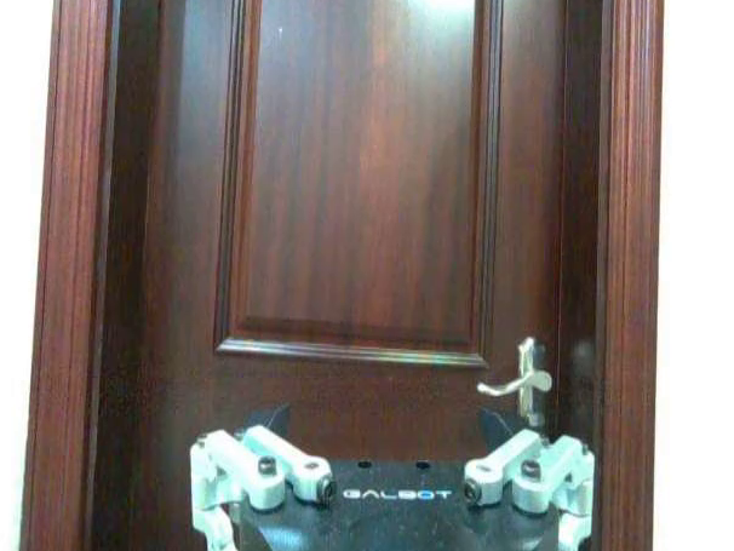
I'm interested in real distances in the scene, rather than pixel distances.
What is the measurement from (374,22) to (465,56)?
15.7 cm

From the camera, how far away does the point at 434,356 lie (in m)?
0.633

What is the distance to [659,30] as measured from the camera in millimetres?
555

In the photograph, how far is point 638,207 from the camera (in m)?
0.544

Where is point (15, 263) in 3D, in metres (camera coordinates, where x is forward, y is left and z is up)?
(0.518, 0.467, 0.012)

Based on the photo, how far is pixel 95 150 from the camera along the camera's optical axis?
1.687 ft

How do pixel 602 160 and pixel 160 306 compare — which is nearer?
pixel 602 160

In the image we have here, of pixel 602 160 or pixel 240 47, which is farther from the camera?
pixel 240 47

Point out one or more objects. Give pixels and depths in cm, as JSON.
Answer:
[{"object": "silver lever door handle", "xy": [519, 380], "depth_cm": 59.0}]

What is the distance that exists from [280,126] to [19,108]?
34.5cm

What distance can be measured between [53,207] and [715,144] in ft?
3.005

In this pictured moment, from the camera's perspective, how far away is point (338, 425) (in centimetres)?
62.0

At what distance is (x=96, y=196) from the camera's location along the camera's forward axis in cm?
51.2

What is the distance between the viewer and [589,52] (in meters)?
0.606

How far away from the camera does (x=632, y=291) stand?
1.762 ft

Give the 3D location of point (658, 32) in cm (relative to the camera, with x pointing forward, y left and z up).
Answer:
(55.5, -40.8, 25.5)

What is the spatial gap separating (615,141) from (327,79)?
0.437 meters
